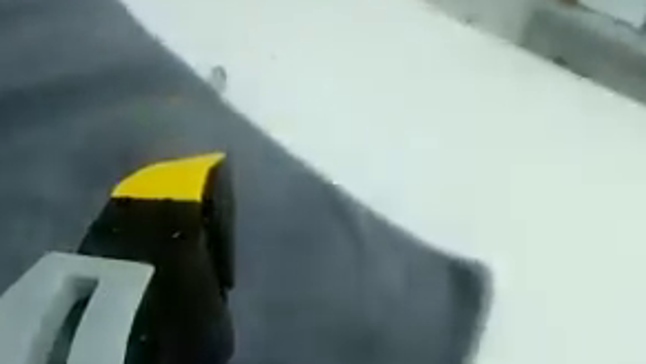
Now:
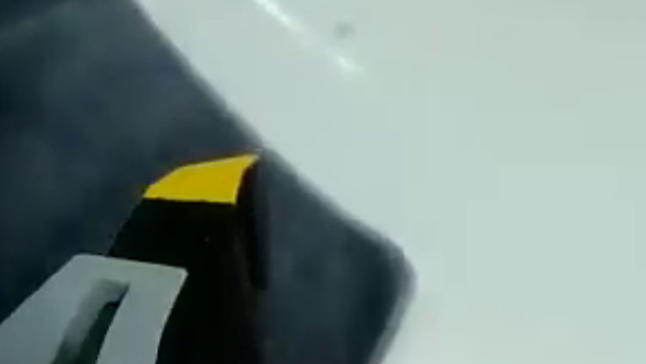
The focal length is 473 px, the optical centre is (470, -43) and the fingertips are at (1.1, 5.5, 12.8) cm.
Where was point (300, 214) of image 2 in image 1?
[394, 246]
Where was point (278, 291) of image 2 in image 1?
[383, 303]
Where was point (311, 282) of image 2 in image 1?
[413, 290]
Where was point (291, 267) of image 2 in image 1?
[397, 283]
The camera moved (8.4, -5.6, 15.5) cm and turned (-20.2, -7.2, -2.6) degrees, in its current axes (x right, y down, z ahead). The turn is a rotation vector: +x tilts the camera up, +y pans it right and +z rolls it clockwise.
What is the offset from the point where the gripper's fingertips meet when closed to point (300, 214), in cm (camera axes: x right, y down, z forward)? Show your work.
Match in image 1: (394, 246)
Lens distortion: noticeable, but triangulation still works here
Without the rotation = (394, 246) rotated by (20.2, 7.2, 2.6) degrees = (453, 47)
Shift in y = 47 − 214 = -167 px
Pixels from centre = 47 − (-43) = 90 px
Depth = (focal length × move down − pixels from centre × move ahead) ÷ shift = (473 × (-5.6) − 90 × 15.5) ÷ (-167) = (-2648.8 − 1395) ÷ (-167) = -4043.8 ÷ (-167) = 24.2 cm
Right of the camera ≈ -10.3 cm
Down from the camera ≈ 15.5 cm
Offset = (right, down, depth) − fingertips = (-10.3, 15.5, 24.2) − (1.1, 5.5, 12.8) = (-11.4, 10.0, 11.4) cm
Between the fingers? no
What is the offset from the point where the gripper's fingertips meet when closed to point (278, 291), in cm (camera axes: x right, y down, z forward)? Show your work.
Match in image 1: (383, 303)
Lens distortion: too large to triangulate
Depth by eye ≈ 19.9 cm
Right of the camera ≈ -10.8 cm
Down from the camera ≈ 18.7 cm
Offset = (right, down, depth) − fingertips = (-10.8, 18.7, 19.9) − (1.1, 5.5, 12.8) = (-11.9, 13.2, 7.1) cm
Between the fingers? no
